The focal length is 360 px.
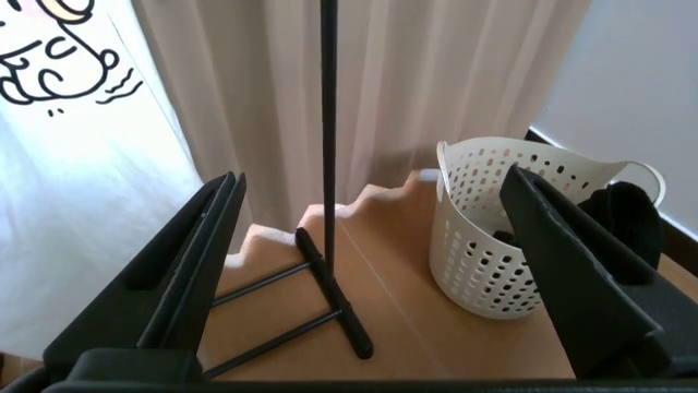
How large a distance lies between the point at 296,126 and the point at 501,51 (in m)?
0.636

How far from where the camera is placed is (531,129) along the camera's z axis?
4.491ft

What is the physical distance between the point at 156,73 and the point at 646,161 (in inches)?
51.07

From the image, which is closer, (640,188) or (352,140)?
(640,188)

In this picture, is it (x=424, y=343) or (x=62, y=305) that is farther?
(x=424, y=343)

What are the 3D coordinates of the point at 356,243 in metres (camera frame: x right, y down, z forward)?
(0.035, 0.147, 1.088)

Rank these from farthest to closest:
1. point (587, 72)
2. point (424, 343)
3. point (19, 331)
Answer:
point (587, 72)
point (424, 343)
point (19, 331)

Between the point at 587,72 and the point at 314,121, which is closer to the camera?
the point at 314,121

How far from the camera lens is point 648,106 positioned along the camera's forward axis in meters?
1.017

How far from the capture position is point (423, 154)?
1203 mm

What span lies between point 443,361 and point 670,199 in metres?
0.838

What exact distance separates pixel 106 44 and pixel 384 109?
705 mm

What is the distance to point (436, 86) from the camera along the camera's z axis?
0.995 m

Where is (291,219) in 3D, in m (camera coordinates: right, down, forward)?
(-0.152, 0.071, 1.042)

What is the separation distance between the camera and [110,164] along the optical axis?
47.8 centimetres

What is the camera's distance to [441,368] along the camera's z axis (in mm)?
834

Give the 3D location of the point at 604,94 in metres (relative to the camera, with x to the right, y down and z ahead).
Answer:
(0.811, -0.313, 1.108)

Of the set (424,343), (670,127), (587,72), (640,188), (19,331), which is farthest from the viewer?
(587,72)

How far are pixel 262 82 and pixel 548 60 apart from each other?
3.100 ft

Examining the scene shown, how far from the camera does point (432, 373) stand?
82.3cm

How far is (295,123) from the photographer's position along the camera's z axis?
873 millimetres

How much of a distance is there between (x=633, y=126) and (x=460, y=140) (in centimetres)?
49.6

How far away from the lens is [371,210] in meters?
1.189
